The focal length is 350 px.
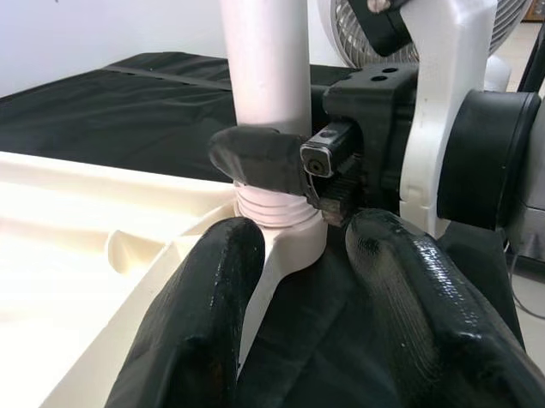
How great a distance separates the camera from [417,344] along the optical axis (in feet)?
0.20

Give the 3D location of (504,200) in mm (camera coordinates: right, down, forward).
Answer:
(67, -1, 101)

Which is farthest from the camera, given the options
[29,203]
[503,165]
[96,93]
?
[96,93]

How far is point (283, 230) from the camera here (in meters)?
0.20

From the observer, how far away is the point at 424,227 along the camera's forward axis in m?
0.11

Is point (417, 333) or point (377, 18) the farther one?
point (377, 18)

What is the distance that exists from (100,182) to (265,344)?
0.16 metres

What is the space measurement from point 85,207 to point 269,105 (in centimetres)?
16.5

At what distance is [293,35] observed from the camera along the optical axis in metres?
0.15

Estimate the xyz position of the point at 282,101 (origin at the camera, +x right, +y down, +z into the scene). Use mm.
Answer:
(5, -46, 158)

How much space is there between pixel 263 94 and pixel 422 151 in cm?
7.9

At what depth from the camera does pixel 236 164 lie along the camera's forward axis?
15.8 cm

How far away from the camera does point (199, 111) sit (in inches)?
16.38

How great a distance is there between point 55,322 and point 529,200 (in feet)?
0.71

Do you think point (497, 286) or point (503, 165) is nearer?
point (503, 165)

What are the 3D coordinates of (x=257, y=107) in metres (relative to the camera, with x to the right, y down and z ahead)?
(-0.007, -0.044, 0.160)

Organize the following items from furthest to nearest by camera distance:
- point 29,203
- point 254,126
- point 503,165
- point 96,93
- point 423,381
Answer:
1. point 96,93
2. point 29,203
3. point 254,126
4. point 503,165
5. point 423,381

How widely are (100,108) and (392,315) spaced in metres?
0.47

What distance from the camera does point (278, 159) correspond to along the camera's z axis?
139 millimetres

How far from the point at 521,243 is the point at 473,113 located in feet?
0.14

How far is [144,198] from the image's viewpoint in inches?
9.44

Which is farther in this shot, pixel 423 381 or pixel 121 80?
pixel 121 80

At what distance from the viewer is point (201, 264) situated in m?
0.07
